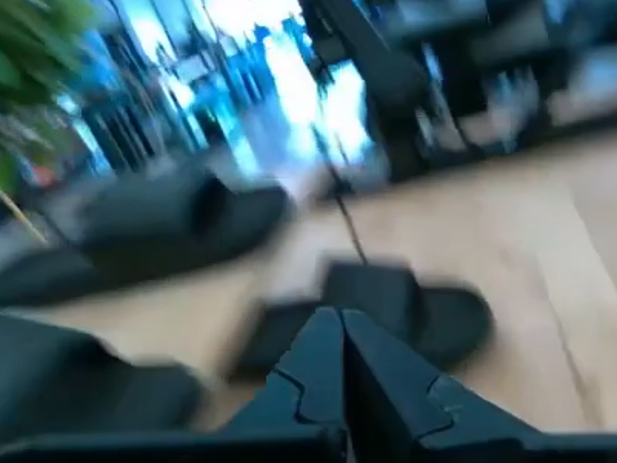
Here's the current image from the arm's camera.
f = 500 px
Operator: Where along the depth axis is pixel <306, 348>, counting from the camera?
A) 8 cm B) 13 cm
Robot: A) 8 cm
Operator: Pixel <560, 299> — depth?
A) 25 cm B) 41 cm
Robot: B) 41 cm
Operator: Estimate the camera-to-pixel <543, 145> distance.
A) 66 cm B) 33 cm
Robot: A) 66 cm
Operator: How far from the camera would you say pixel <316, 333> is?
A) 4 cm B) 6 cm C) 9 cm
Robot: C) 9 cm
